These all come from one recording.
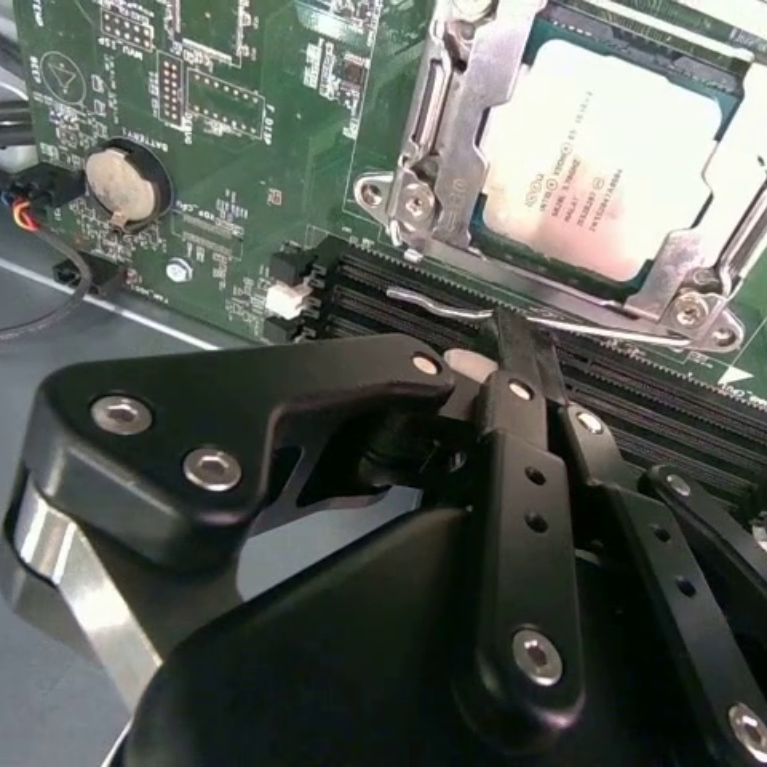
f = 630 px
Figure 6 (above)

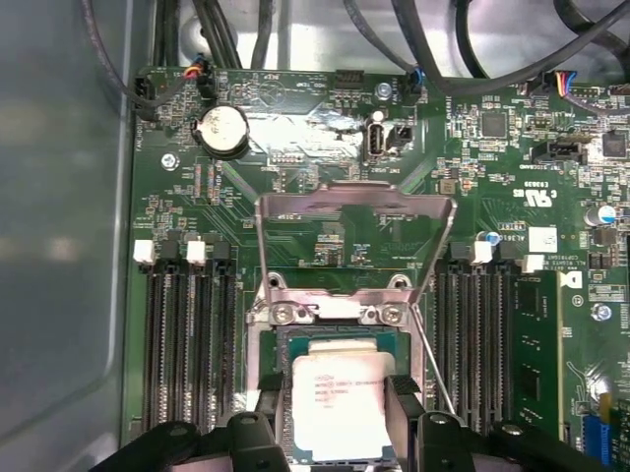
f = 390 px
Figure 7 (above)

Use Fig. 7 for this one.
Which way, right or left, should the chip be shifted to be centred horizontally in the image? Left
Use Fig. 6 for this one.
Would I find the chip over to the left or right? Right
